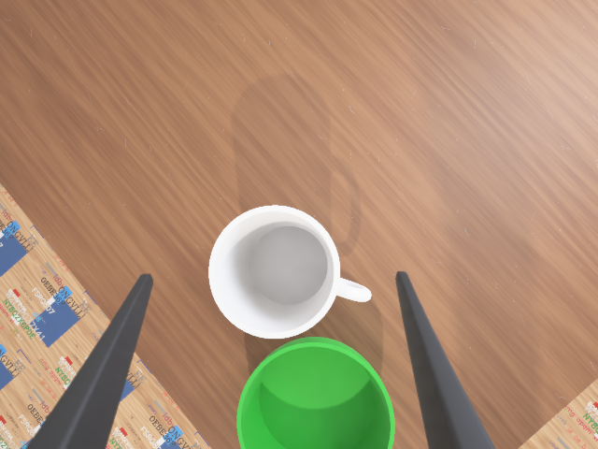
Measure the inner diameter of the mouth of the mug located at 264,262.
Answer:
88 millimetres
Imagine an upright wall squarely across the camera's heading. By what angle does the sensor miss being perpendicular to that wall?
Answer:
5°
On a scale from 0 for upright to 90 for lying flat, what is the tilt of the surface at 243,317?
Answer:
2°
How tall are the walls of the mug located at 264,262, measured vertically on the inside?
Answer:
115 millimetres
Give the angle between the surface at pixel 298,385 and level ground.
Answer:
0°
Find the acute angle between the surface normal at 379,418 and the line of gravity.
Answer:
80°
